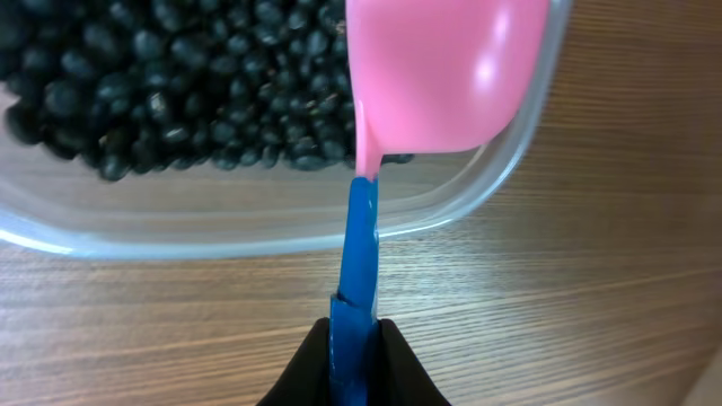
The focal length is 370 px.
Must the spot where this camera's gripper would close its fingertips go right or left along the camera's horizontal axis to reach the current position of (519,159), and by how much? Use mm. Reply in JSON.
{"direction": "right", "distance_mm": 95}

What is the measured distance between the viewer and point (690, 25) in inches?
8.13

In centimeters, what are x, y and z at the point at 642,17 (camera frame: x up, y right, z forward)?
(10.0, 15.4, 19.6)

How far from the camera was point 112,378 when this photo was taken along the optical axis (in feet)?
0.64

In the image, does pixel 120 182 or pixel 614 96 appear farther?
pixel 614 96

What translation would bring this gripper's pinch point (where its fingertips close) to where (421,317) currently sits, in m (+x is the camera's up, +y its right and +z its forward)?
(-0.042, 0.043, 0.149)

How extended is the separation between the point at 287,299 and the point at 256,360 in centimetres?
4.7

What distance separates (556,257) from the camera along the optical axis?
258 mm

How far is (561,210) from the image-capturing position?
0.24 metres

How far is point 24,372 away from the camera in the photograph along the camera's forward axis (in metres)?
0.18

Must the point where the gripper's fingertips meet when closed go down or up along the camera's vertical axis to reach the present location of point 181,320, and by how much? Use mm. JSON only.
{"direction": "down", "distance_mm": 28}

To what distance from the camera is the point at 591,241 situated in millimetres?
261

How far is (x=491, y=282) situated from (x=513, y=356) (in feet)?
0.30

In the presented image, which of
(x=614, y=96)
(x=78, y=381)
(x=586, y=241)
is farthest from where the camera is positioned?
(x=586, y=241)

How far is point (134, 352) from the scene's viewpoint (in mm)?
193

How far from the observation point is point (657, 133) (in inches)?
9.23

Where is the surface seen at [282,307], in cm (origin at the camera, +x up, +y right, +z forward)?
(-6.0, -4.2, 20.8)

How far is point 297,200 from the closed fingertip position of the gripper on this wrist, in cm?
10.0

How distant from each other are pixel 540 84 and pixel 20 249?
26.1cm

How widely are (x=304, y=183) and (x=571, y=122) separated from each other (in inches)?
6.24

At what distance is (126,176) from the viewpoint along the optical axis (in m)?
0.16

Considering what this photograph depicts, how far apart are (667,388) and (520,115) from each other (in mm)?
411

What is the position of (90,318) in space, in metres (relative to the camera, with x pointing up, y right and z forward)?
(-0.057, -0.131, 0.178)

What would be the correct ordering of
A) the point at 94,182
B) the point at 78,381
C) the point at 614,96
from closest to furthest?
the point at 94,182 → the point at 78,381 → the point at 614,96

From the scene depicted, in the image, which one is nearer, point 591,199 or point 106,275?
point 106,275

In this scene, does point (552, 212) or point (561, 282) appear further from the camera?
point (561, 282)
